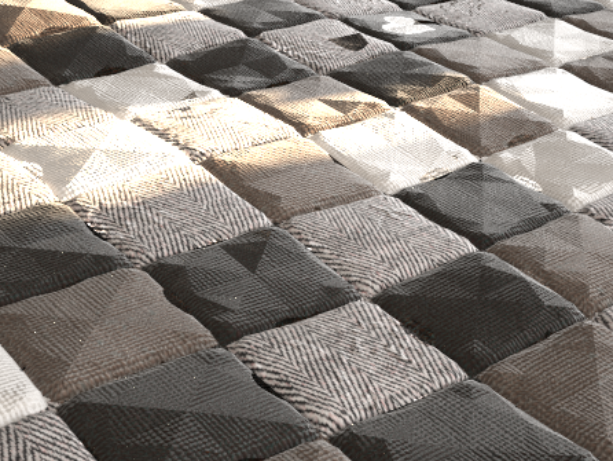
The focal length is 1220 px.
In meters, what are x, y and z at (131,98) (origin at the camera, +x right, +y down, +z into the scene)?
(-0.15, -0.11, 1.03)

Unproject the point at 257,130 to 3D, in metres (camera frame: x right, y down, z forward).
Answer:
(-0.04, -0.08, 0.98)

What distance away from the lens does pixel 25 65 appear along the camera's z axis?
3.58 feet

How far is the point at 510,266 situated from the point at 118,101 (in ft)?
1.25

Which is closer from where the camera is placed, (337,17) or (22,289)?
(22,289)

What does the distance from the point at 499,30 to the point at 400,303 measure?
550 millimetres

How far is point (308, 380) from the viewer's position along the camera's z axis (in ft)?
2.31

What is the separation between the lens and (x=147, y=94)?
1.04 metres

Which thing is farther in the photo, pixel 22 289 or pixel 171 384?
pixel 22 289

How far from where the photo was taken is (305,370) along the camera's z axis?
2.33 feet

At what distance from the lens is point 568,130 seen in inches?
41.1

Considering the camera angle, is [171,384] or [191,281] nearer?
[171,384]

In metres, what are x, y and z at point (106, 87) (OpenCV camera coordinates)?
(-0.17, -0.12, 1.06)

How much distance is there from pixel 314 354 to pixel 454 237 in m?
0.18

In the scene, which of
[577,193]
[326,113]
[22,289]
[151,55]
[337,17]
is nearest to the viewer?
[22,289]

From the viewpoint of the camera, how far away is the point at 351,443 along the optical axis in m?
0.66

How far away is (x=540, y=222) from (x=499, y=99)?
21 cm

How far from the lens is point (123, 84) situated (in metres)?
1.06

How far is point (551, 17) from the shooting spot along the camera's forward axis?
1.31 meters

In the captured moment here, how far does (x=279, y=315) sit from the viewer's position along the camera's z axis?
761 mm

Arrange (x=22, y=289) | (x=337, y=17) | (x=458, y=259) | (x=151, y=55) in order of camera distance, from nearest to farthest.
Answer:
1. (x=22, y=289)
2. (x=458, y=259)
3. (x=151, y=55)
4. (x=337, y=17)

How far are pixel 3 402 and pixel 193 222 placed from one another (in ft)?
0.73

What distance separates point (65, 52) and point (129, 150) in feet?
0.75
